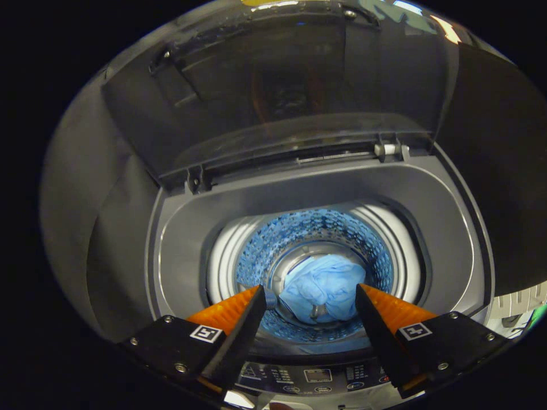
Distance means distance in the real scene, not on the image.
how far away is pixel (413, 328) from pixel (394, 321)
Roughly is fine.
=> 2 cm
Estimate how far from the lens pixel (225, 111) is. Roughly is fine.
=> 19 cm
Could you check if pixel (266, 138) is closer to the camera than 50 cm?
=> yes
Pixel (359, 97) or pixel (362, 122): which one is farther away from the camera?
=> pixel (362, 122)
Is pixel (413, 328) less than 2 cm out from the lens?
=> no
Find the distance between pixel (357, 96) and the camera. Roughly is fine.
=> 16 cm
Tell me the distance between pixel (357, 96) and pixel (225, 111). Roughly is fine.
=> 15 cm
